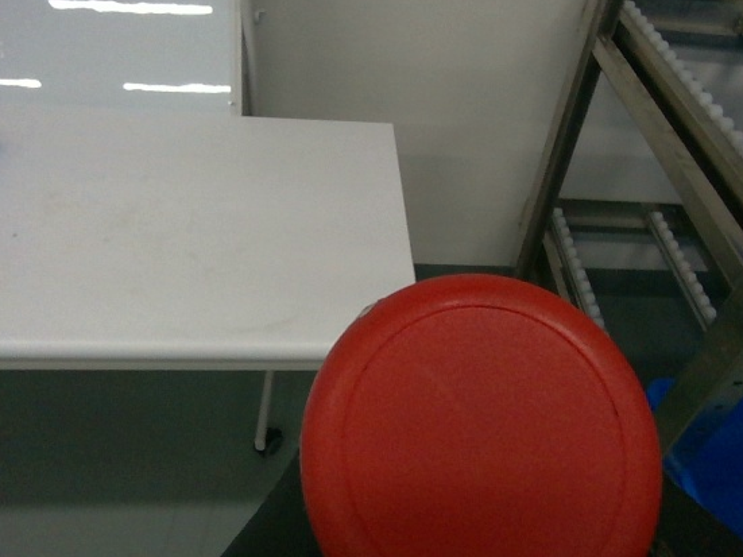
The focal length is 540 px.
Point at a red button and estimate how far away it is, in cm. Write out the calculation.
Position in the image: (480, 420)
Edges: (304, 415), (651, 415)
Size in the image = 651 - 304 = 347 px
Actual size ~ 4.2 cm
Depth = focal length * actual size / size in the image = 540 * 4.2 / 347 = 6.5 cm
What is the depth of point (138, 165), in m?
0.738
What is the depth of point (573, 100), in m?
1.092
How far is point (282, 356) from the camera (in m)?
0.525
